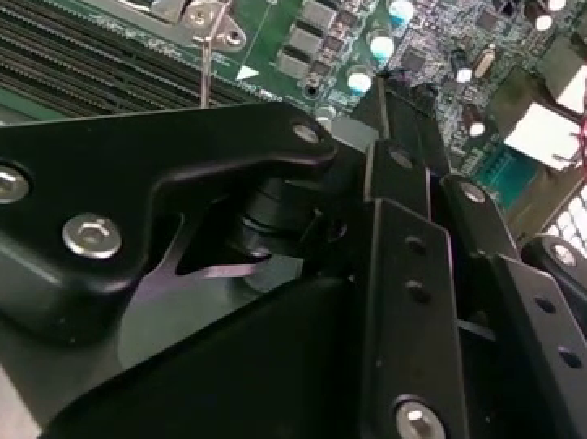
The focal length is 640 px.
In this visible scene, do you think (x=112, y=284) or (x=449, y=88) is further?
(x=449, y=88)

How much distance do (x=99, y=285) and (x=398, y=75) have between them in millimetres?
166

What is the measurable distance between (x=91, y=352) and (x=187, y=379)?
0.01 metres

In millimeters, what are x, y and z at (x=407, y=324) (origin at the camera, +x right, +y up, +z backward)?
(14, -12, -77)

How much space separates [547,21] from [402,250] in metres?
0.14

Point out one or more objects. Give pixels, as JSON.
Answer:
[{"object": "thin wire lever", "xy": [206, 49]}]

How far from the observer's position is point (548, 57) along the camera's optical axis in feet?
0.67

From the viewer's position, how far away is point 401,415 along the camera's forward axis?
6.6cm

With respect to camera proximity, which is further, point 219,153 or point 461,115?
point 461,115

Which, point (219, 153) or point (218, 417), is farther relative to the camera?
point (219, 153)

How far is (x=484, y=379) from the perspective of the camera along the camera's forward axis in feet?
0.28

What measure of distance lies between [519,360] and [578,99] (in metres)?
0.13

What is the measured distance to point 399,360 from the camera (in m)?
0.07

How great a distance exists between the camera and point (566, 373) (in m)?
0.08

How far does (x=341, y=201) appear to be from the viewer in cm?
11.1

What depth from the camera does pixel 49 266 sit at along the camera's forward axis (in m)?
0.07

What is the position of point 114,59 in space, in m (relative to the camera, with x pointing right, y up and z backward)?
(-0.062, 0.056, -0.222)

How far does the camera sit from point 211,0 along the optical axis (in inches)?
8.00
